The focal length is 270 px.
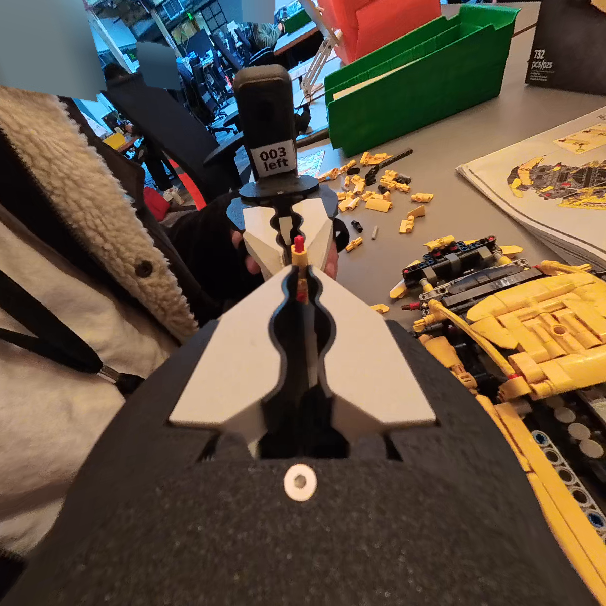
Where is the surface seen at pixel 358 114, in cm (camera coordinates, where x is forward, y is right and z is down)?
(45.4, 9.7, -32.5)

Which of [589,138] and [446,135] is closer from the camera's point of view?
[589,138]

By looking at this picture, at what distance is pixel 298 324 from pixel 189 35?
264.59 inches

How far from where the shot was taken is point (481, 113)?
0.427 m

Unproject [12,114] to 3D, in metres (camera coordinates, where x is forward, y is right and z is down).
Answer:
(0.162, -0.175, -0.115)

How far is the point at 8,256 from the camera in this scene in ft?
0.573

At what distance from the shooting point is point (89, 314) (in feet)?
0.682

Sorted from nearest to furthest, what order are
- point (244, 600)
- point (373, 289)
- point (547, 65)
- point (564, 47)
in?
point (244, 600) → point (373, 289) → point (564, 47) → point (547, 65)

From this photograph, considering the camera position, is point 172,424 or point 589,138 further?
point 589,138

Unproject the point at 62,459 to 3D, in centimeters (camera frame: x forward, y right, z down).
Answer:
(16.6, -14.4, 9.4)

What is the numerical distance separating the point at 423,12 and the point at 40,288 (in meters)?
1.138

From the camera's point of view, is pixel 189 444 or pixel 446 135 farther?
pixel 446 135

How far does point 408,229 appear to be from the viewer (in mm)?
323

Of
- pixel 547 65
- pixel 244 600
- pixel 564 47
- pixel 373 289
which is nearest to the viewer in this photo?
pixel 244 600

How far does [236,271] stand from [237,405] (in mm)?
306

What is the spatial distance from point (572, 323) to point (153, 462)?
0.193 metres

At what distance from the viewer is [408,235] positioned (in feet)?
1.066

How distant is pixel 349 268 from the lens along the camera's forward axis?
0.332 metres

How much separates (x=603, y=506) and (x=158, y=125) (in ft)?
4.289

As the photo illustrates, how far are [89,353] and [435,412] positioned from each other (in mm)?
223

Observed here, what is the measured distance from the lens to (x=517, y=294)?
0.161 m

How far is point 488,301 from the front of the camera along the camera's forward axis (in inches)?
6.53

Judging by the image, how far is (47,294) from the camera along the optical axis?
188 mm
